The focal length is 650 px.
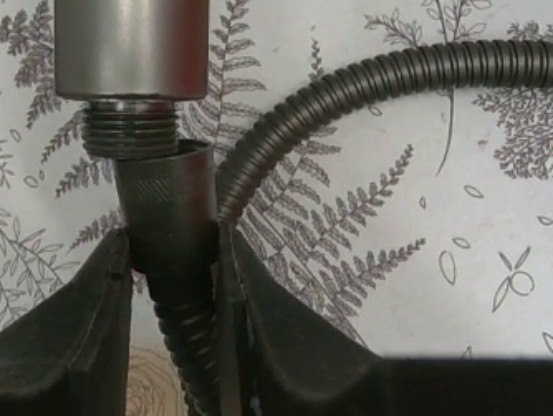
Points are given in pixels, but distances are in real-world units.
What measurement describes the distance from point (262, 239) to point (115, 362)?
102mm

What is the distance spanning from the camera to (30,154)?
0.686 ft

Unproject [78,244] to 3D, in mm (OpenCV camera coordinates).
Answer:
(-65, 12, 209)

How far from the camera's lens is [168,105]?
0.14m

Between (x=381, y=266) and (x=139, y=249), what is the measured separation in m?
0.09

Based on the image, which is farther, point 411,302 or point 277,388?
point 411,302

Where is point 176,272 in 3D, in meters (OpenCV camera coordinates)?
(-0.022, 0.014, 0.141)

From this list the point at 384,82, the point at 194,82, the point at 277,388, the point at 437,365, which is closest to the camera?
the point at 437,365

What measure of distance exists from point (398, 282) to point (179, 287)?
0.277 feet

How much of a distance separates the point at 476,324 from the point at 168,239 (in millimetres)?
107

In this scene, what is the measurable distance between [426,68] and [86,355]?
5.55 inches

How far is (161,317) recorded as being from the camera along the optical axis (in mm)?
148

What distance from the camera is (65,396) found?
0.07m

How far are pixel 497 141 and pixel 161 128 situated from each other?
0.11 meters

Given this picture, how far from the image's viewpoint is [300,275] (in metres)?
0.21

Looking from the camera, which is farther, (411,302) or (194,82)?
(411,302)

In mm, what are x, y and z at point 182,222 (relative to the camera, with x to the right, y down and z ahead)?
(-20, 3, 138)

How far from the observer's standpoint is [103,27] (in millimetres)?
126

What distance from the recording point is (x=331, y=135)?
0.20m

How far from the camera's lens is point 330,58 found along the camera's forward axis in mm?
204

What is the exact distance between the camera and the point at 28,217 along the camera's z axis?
20.9 centimetres

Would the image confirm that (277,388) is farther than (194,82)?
No

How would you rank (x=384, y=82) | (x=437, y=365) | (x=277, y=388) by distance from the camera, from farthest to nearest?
(x=384, y=82)
(x=277, y=388)
(x=437, y=365)
